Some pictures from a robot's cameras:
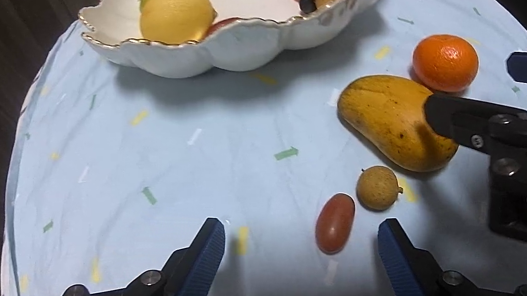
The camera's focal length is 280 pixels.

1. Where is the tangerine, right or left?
right
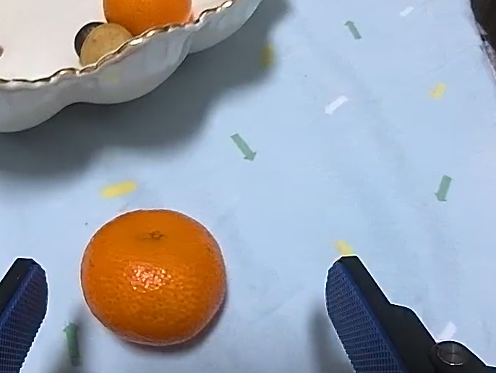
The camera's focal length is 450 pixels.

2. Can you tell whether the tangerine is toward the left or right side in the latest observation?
left
